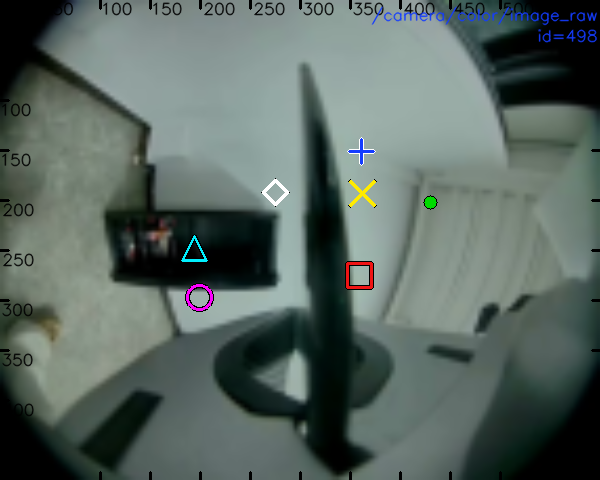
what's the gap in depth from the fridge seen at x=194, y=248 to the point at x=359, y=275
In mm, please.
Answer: roughly 636 mm
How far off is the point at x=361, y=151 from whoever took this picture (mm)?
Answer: roughly 1055 mm
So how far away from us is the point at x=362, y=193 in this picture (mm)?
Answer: roughly 1205 mm
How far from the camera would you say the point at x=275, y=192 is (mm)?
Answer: roughly 1006 mm
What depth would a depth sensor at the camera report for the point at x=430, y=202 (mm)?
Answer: roughly 1290 mm
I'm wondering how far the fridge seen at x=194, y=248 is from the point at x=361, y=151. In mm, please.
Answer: roughly 1498 mm
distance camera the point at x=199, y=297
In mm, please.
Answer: roughly 1063 mm
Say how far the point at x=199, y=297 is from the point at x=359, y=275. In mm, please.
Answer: roughly 1602 mm
